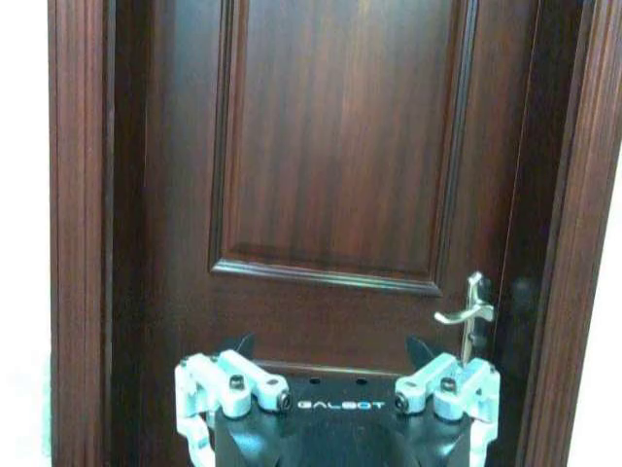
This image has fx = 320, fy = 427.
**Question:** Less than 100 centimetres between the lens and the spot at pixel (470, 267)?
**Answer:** yep

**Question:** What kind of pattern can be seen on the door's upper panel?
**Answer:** The upper panel has a streaky wood grain that runs vertically.

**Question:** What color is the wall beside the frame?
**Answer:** The wall is white.

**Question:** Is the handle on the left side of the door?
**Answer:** No, the handle is on the right side of the door.

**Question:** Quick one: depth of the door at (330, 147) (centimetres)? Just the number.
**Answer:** 51.7

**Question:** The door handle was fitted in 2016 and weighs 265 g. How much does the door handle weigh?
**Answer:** 265 g

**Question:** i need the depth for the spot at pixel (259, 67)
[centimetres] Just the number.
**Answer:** 49.8

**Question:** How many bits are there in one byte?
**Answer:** Eight bits

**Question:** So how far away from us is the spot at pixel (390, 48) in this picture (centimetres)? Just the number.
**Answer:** 50.5

